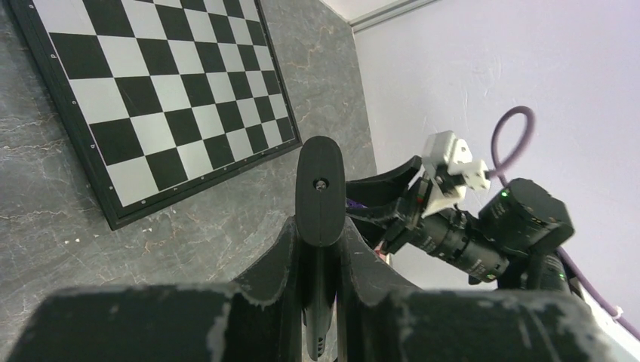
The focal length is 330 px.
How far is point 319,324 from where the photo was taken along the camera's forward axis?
11.5 cm

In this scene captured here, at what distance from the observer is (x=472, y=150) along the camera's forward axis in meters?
0.790

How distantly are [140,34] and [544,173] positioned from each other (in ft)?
2.616

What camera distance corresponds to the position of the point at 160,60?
32.1 centimetres

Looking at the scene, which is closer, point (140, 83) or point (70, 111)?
point (70, 111)

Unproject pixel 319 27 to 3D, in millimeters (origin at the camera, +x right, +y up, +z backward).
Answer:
(-12, 331, -695)

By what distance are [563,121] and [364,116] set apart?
44.1cm

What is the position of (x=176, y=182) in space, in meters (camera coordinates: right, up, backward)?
(-0.146, 0.000, -0.319)

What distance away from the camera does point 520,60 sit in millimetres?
731

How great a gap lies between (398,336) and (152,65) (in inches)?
13.89

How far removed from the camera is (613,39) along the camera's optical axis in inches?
25.67

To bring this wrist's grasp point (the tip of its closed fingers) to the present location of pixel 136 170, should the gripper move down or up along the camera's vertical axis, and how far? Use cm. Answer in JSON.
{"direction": "up", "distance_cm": 2.9}

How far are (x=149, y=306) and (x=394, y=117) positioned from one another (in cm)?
88.3

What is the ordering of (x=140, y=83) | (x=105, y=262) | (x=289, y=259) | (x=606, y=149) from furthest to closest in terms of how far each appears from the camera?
(x=606, y=149) > (x=140, y=83) > (x=105, y=262) > (x=289, y=259)

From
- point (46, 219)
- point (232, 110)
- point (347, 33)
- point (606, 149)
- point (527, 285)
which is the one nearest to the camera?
point (46, 219)

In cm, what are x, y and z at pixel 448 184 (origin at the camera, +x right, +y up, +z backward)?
(11.0, -0.2, -28.9)

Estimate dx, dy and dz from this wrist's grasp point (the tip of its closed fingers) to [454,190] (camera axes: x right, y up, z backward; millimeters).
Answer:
(118, 11, -143)

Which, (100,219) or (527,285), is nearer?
(100,219)

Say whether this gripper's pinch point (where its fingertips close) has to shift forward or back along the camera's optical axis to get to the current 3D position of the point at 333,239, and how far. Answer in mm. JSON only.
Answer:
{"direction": "back", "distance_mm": 55}

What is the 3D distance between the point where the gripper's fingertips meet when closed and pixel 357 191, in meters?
0.249

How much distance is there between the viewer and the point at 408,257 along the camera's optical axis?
0.887 metres

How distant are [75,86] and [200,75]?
0.130m

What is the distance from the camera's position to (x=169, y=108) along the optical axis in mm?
324

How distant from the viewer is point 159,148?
30.8 cm

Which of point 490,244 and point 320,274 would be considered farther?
point 490,244

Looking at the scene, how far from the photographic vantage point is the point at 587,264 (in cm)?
70.3

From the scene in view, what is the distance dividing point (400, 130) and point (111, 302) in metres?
0.877
